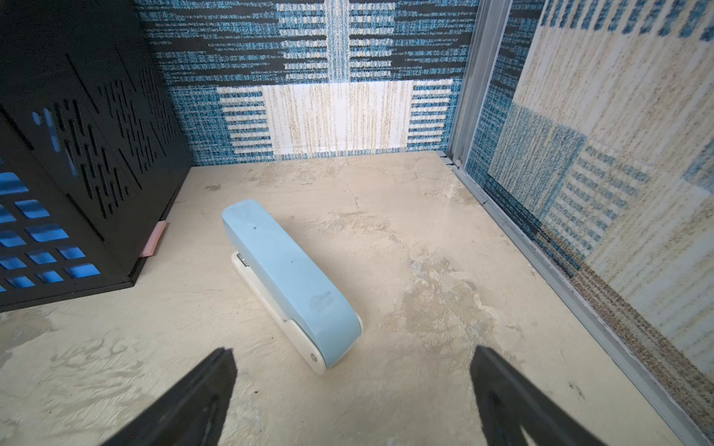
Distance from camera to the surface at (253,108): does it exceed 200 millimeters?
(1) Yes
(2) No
1
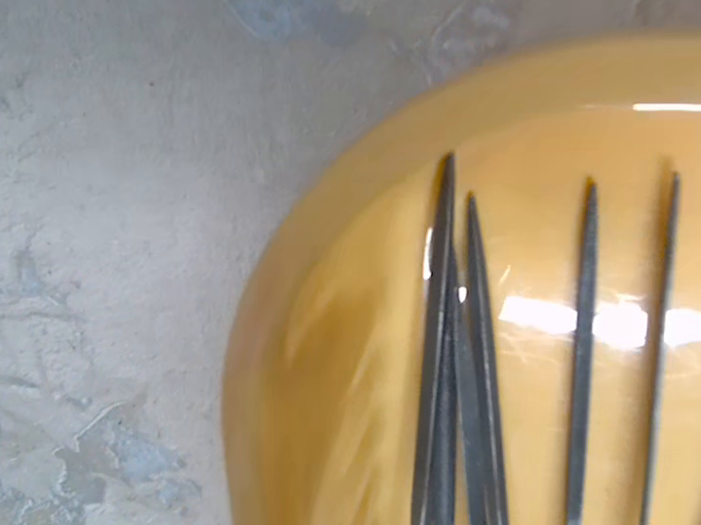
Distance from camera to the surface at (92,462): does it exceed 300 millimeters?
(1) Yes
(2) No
2
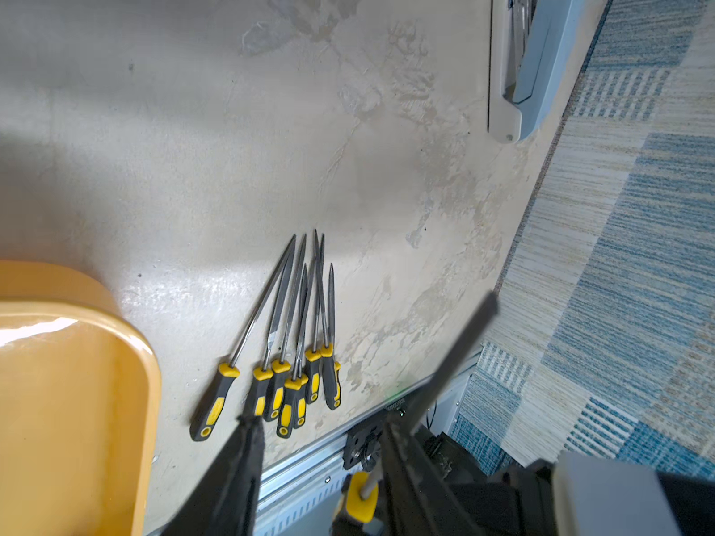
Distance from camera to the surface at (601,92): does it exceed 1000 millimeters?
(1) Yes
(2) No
2
